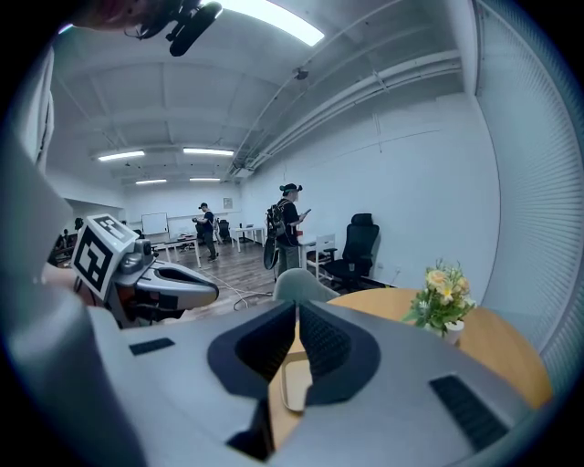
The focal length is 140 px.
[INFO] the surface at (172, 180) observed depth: 4.11 meters.
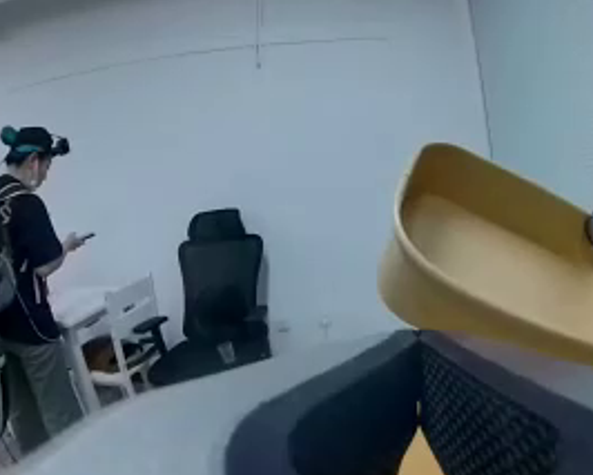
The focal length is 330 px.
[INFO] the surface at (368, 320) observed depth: 2.15 meters.
